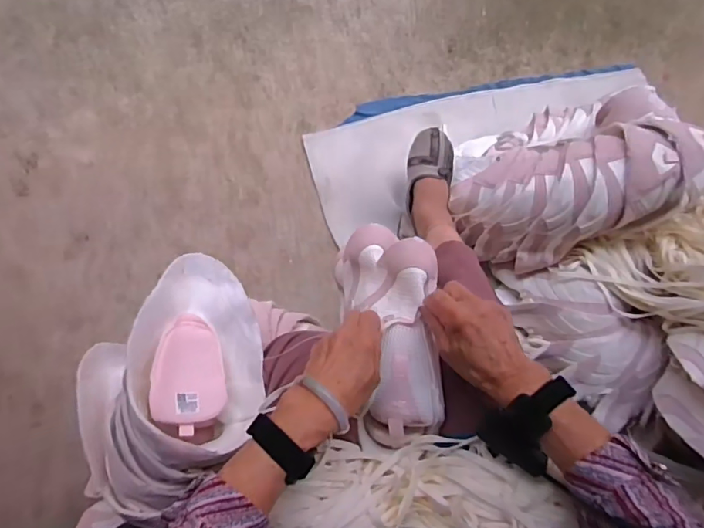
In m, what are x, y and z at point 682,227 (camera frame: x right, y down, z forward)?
(0.523, -0.058, 0.809)

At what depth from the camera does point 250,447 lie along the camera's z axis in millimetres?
429

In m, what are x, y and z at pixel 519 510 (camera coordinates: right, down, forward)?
(0.159, 0.235, 0.481)

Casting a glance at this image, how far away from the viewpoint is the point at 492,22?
121.3cm

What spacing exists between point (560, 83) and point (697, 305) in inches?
25.22

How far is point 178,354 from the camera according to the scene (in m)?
0.587

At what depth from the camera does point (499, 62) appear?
1.176 m

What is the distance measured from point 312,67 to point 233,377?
0.821m

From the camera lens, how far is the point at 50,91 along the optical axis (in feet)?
3.891

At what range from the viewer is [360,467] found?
1.761 feet

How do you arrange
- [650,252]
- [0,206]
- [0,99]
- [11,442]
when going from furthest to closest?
[0,99] → [0,206] → [11,442] → [650,252]

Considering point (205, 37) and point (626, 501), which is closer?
point (626, 501)

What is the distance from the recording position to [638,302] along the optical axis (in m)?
0.796

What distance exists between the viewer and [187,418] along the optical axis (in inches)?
21.94

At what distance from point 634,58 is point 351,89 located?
0.653 meters

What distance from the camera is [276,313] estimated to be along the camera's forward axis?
80.4 cm

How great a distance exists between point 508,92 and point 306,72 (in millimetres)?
458

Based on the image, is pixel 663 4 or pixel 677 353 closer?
pixel 677 353

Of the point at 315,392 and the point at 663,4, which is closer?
the point at 315,392

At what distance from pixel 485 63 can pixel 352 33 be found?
32.1cm

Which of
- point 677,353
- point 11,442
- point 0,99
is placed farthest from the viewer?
point 0,99

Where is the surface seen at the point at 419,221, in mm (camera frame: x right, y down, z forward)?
(124, -79, 932)

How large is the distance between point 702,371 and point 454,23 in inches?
36.46
